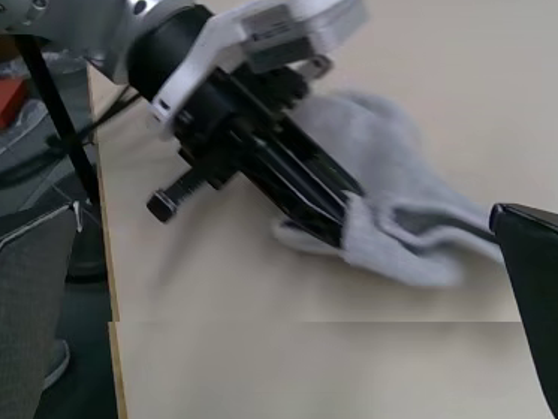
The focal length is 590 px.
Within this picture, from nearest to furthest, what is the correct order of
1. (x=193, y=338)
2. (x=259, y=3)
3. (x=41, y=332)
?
(x=41, y=332) → (x=259, y=3) → (x=193, y=338)

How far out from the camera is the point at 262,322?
290 mm

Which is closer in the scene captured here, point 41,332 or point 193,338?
point 41,332

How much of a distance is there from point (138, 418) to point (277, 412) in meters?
0.063

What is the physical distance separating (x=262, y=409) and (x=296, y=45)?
6.05 inches

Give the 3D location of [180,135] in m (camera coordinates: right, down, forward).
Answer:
(-0.045, -0.034, 0.265)

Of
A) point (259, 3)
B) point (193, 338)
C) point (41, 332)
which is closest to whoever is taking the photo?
point (41, 332)

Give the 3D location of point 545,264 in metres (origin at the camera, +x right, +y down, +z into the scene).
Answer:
(0.040, 0.008, 0.090)

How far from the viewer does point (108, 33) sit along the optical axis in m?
0.264

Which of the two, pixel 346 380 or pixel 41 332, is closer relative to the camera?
pixel 41 332

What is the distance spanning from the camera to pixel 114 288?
12.62 inches

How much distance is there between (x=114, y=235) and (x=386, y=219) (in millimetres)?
163

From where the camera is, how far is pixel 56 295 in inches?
3.67

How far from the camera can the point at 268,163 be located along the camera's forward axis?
263 mm

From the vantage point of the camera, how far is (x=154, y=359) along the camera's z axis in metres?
0.285

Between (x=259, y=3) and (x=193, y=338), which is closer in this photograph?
(x=259, y=3)

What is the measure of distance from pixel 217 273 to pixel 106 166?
13.2 cm

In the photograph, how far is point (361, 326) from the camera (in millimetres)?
276

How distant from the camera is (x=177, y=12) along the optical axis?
266mm

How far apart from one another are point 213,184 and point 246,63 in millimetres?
60

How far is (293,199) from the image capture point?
27.0cm

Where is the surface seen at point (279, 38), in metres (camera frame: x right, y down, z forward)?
(0.000, -0.067, 0.223)

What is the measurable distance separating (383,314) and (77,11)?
0.198m
